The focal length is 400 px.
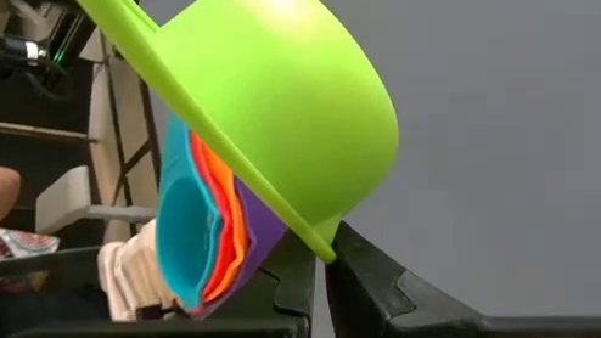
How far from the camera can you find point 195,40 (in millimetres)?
83

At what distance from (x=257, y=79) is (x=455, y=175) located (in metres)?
0.14

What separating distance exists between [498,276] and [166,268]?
7.08 inches

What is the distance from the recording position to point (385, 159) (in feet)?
0.32

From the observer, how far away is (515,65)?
179 millimetres

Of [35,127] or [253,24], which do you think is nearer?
[253,24]

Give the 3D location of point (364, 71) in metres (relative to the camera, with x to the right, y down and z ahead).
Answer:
(0.014, -0.022, 0.090)

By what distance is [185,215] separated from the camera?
251mm

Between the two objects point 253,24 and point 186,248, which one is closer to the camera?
point 253,24

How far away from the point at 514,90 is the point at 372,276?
0.14 m

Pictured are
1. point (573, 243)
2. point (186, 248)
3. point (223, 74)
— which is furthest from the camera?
point (186, 248)

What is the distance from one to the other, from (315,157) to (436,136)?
13.1 cm

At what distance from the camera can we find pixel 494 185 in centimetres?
18.0

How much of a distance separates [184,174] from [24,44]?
0.50m

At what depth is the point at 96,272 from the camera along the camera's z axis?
90.4 cm

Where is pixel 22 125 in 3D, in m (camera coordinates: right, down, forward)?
(-1.724, -0.268, 2.411)

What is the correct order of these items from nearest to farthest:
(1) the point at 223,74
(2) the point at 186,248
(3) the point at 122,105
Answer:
(1) the point at 223,74, (2) the point at 186,248, (3) the point at 122,105

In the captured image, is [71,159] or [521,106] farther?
[71,159]

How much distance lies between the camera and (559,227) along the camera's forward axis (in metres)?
0.16

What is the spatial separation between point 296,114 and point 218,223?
0.13 m

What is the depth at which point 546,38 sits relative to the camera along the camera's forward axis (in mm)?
172

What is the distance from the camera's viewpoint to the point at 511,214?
0.17 metres

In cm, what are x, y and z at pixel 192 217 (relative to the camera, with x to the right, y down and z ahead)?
(-6.8, 3.0, 25.1)
